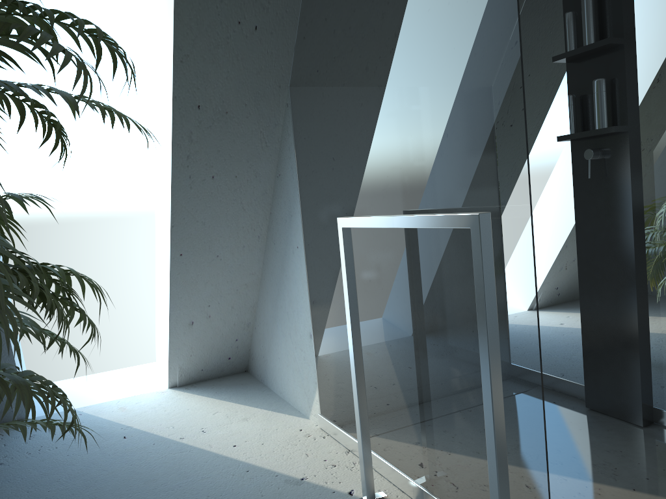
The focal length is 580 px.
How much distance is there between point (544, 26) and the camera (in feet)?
7.67

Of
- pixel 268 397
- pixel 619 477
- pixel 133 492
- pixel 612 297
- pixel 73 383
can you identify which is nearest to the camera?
pixel 619 477

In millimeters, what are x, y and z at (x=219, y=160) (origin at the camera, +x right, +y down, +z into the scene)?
(-454, -358, 2308)

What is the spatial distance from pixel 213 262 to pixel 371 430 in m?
1.12

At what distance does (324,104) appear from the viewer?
1960mm

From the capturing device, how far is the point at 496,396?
3.77 feet

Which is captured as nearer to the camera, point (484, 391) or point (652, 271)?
point (484, 391)

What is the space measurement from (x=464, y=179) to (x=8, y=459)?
2134 mm

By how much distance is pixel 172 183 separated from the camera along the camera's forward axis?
2.29 metres

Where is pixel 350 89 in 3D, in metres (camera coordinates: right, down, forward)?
(0.05, -0.49, 1.78)

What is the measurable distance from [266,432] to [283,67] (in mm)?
1443

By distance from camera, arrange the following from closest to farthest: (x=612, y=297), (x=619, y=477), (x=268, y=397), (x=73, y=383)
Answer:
1. (x=619, y=477)
2. (x=612, y=297)
3. (x=268, y=397)
4. (x=73, y=383)

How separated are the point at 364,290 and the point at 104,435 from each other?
56.0 inches

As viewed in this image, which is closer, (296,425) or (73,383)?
(296,425)

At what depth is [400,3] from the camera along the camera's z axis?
148 cm

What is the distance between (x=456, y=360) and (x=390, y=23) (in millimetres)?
900

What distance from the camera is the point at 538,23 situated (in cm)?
236

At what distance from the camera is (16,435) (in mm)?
2575

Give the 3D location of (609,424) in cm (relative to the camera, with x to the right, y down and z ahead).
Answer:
(102, 65, 214)

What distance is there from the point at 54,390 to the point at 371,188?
1011 millimetres

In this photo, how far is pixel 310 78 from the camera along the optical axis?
203cm

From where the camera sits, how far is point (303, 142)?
2157 mm

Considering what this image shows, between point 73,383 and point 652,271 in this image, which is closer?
point 652,271
